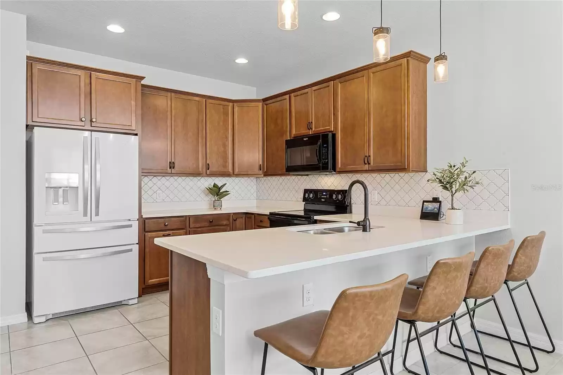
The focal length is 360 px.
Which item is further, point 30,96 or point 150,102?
point 150,102

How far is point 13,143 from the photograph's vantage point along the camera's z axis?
311cm

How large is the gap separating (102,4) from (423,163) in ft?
10.1

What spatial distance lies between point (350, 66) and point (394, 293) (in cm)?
330

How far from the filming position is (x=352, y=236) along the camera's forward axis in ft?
6.94

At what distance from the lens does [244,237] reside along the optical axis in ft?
6.67

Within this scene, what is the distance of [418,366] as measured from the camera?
245 cm

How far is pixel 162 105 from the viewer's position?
14.0ft

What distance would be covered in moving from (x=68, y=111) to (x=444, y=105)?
3.47 meters

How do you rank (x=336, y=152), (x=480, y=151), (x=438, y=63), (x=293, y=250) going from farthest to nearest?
1. (x=336, y=152)
2. (x=480, y=151)
3. (x=438, y=63)
4. (x=293, y=250)

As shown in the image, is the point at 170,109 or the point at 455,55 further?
the point at 170,109

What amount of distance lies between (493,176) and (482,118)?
0.50 metres

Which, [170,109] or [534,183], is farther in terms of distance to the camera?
[170,109]

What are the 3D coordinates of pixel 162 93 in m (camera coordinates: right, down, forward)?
(-1.40, -1.11, 4.28)

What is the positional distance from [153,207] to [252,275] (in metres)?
3.59

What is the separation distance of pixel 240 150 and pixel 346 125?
1.63m

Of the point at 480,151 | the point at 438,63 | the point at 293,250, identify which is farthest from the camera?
the point at 480,151

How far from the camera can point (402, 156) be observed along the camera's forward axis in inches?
128

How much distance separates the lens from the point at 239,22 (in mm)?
3254

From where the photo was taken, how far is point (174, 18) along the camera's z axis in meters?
3.16

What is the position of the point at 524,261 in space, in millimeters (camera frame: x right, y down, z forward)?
(1617, 494, 2410)

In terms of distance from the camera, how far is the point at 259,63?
171 inches

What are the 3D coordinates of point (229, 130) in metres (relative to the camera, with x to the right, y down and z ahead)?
(-0.69, -0.76, 4.84)
